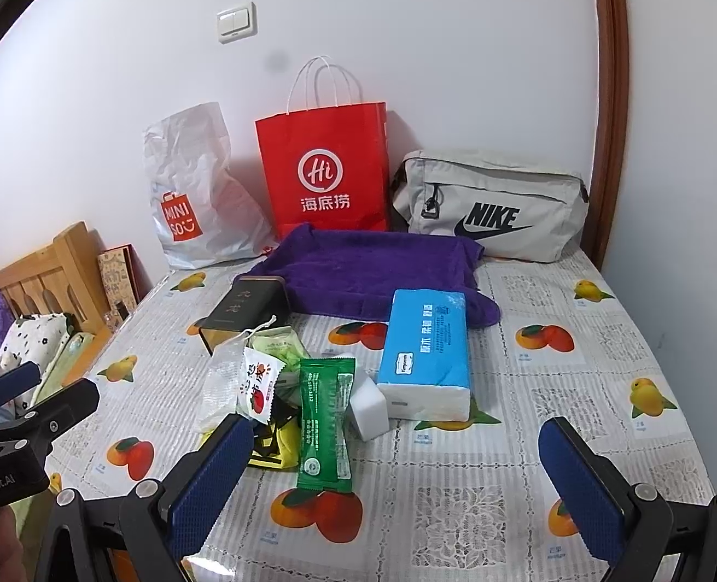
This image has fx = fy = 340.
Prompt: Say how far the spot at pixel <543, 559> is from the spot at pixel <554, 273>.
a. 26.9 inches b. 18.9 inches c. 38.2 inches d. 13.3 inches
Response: b

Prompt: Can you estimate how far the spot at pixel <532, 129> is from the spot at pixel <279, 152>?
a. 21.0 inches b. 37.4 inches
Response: a

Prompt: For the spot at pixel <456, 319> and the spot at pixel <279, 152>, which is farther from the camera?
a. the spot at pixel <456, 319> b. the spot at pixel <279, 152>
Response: b

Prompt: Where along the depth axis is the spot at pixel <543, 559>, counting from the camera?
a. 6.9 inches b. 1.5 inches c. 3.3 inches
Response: a

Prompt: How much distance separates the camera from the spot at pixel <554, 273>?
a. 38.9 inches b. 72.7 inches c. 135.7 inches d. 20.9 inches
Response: d

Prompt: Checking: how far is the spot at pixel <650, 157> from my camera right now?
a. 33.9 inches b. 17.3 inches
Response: b

